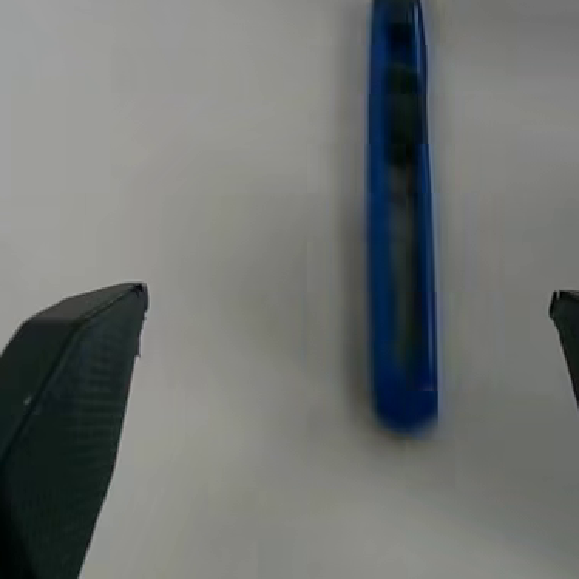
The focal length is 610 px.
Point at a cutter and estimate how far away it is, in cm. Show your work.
Position in the image: (402, 207)
Endpoints: (366, 206), (431, 204)
Span in the image = sqrt((431 - 366)^2 + (206 - 204)^2) = 65 px
Physical span ≈ 1.7 cm
Depth = focal length * physical span / span in the image = 610 * 1.7 / 65 = 16.0 cm
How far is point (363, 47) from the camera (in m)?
0.183
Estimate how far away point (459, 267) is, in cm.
15.5
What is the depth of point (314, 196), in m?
0.162
